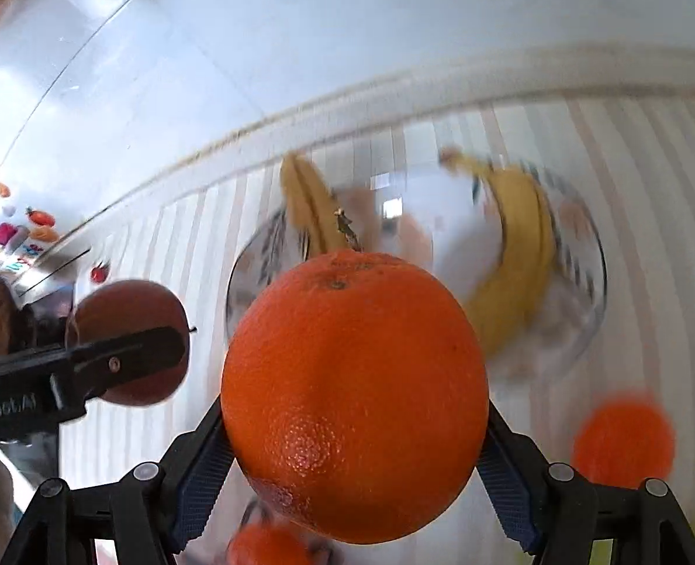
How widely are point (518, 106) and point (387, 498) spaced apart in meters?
0.321

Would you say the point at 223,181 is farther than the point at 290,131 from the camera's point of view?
Yes

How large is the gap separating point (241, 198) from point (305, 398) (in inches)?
13.15

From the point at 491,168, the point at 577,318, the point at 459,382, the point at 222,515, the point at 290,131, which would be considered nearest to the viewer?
the point at 459,382

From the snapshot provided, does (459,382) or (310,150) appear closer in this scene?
(459,382)

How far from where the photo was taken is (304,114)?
0.314 m

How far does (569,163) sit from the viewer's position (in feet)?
0.770

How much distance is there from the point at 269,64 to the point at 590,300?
302mm

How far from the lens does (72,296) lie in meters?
0.501

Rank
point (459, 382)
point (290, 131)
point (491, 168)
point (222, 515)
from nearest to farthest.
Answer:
point (459, 382), point (491, 168), point (222, 515), point (290, 131)

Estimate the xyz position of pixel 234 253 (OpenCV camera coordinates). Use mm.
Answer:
(-111, -29, 345)

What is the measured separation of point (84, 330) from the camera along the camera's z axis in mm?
142

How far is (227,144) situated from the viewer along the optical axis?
0.349 metres

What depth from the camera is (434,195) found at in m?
0.261

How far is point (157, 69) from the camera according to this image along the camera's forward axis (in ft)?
0.825

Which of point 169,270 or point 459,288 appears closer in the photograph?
point 459,288

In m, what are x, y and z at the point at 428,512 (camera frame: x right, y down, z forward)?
(0.020, 0.057, 0.075)

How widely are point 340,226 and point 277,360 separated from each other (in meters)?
0.174

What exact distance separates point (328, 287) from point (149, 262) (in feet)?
1.336

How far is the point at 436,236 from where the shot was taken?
9.95 inches

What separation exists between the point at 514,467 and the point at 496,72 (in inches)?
11.94

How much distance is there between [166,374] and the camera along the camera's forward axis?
15.2 centimetres

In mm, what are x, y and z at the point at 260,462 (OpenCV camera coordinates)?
(-21, 44, 79)
